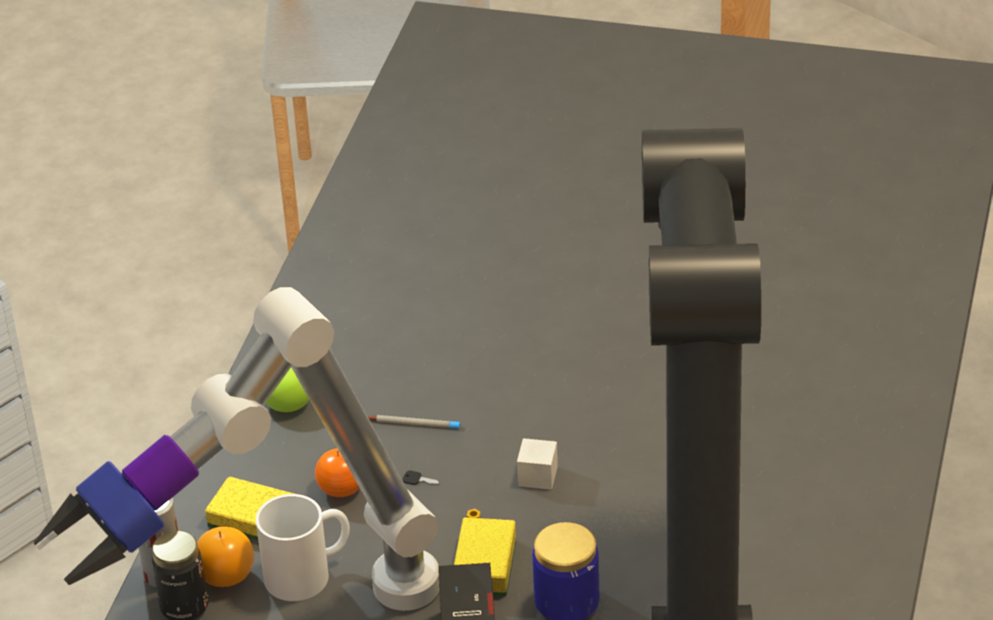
**I'd like the distance from the camera to the pen near (415,421). I need it in feet.**
11.9 ft

**What's the length of the vector from the block near (537,463) to the jar near (565,572), in feet?**
0.8 ft

**farther from camera: the block near (537,463) or the surface at (131,559)?**
The surface at (131,559)

**Give an estimate of the distance between the pen near (415,421) and the surface at (562,591). I need it in feet.**
1.4 ft

